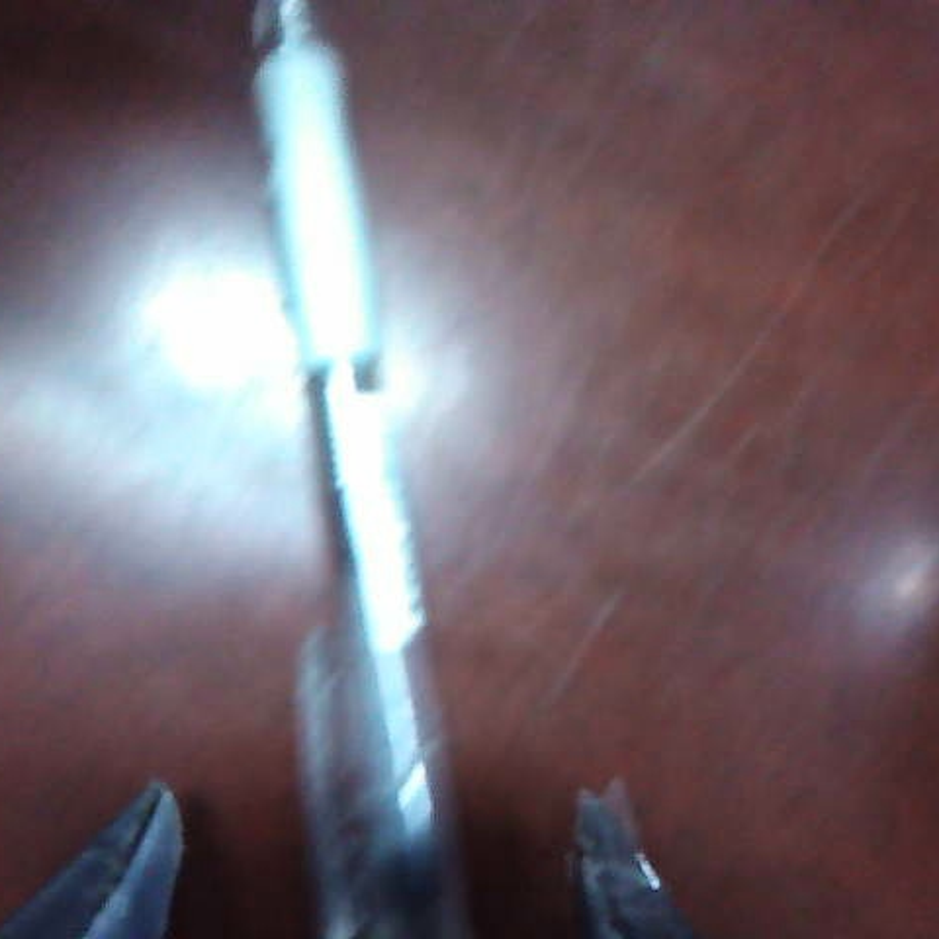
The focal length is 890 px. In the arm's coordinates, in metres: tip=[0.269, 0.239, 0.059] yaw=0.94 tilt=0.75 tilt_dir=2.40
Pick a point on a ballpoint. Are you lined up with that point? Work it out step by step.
Ballpoint: pixel (355, 589)
Spot straight below the gripper: (369, 790)
Gap right in the picture ≈ -0.003 m
Gap up in the picture ≈ 0.024 m
Picture right, in the arm's axes = (cos(yaw), sin(yaw)) = (cos(0.94), sin(0.94)) = (0.590, 0.808)
Picture up, in the arm's axes = (-sin(yaw), cos(yaw)) = (-0.808, 0.590)
Move = gap right × picture right + gap up × picture up = -0.003 × (0.590, 0.808) + 0.024 × (-0.808, 0.590) = (-0.021, 0.012) m
New position = tip + move = (0.269, 0.239) + (-0.021, 0.012) = (0.248, 0.251) m
Length of the move = √((-0.021)² + 0.012²) = 0.024 m
Lined up (within 0.02 m)? 0.024 ≥ 0.02, so no
